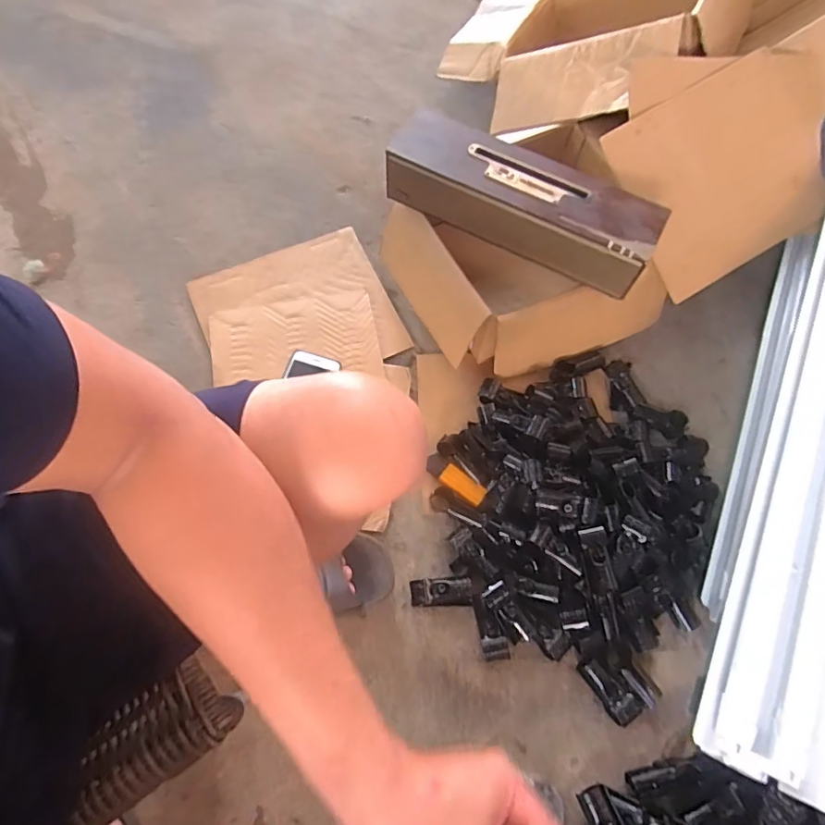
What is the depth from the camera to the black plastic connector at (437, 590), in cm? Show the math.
Opposite edges: (410, 593), (473, 591)
Physical size across the line of sight: about 8.3 cm
Apparent size = sqrt((473 - 410)^2 + (593 - 591)^2) = 63 px
Focal length: about 520 px
Depth = focal length * physical size / apparent size = 520 * 8.3 / 63 = 68.5 cm
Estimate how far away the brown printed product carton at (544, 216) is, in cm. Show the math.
Opposite edges: (390, 145), (650, 258)
Physical size across the line of sight: about 39.1 cm
Apparent size = sqrt((650 - 390)^2 + (258 - 145)^2) = 283 px
Depth = focal length * physical size / apparent size = 520 * 39.1 / 283 = 71.8 cm
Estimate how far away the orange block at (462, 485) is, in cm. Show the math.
Opposite edges: (442, 470), (483, 499)
Physical size across the line of sight: about 7.1 cm
Apparent size = sqrt((483 - 442)^2 + (499 - 470)^2) = 50 px
Depth = focal length * physical size / apparent size = 520 * 7.1 / 50 = 73.8 cm
